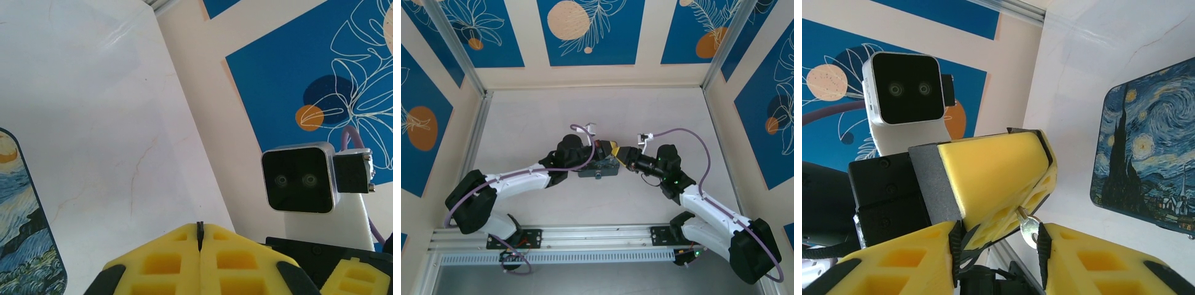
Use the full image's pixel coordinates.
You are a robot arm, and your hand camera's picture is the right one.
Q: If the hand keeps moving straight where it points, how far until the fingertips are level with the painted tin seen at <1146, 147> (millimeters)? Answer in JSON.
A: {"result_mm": 114}
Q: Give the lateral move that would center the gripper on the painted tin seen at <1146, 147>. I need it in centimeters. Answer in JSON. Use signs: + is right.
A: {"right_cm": 12.4}
